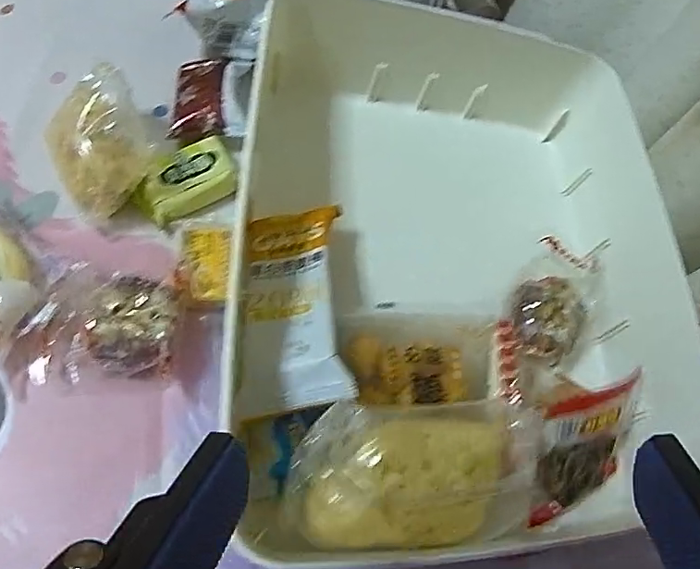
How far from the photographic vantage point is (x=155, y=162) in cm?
33.2

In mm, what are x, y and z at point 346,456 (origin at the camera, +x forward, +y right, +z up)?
(235, -3, -73)

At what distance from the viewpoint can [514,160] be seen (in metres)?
0.417

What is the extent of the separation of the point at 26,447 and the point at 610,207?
1.276ft

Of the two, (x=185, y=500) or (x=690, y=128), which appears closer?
(x=185, y=500)

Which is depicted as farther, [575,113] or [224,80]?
[575,113]

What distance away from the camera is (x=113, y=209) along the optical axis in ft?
1.031

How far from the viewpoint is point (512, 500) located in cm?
24.0

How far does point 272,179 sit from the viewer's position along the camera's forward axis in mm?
357

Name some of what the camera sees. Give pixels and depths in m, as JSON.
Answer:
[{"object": "rice cake", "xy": [97, 142], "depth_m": 0.296}, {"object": "green packet", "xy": [190, 179], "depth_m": 0.330}, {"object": "white plastic bin", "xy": [624, 146], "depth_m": 0.346}]

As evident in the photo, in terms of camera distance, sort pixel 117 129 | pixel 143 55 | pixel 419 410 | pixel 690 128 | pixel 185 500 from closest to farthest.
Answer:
1. pixel 185 500
2. pixel 419 410
3. pixel 117 129
4. pixel 690 128
5. pixel 143 55

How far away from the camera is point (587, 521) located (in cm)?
28.8

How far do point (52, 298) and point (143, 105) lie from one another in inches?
6.33

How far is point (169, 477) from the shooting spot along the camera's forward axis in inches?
10.66

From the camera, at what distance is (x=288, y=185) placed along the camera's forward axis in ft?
1.175

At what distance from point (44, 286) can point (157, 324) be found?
0.072 meters

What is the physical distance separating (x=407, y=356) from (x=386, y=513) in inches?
3.21

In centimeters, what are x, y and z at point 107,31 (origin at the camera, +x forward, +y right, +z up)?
(39.1, -19.7, 19.5)
